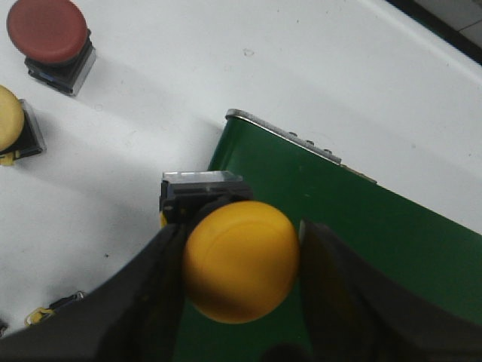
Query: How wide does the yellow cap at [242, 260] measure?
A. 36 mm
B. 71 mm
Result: A
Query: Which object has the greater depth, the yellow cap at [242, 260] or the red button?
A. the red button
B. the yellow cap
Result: A
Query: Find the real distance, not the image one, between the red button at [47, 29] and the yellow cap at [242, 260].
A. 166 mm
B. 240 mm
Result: A
